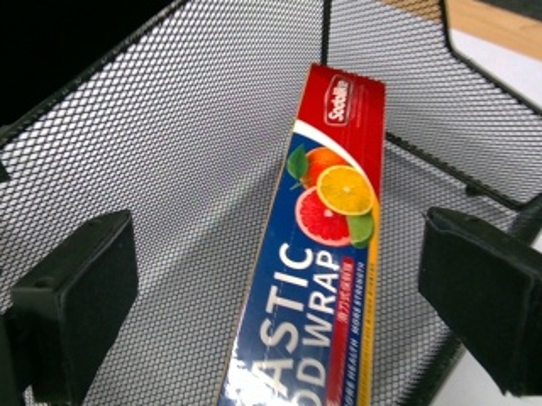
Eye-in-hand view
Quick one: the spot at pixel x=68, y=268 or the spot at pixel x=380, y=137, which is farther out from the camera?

The more distant is the spot at pixel x=380, y=137.

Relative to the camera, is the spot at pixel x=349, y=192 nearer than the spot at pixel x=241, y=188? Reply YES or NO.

YES.

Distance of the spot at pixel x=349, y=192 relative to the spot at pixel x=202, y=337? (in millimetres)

Looks like 138 mm.

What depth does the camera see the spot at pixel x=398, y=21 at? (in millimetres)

I'd estimate 212 mm.

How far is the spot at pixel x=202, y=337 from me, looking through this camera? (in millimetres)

It's roughly 238 mm from the lens.

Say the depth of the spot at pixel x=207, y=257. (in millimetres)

Roughly 265 mm.

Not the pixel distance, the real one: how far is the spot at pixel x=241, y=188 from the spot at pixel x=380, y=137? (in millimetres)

Roughly 119 mm in a straight line.

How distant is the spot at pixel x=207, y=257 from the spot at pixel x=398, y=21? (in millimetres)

Approximately 193 mm.

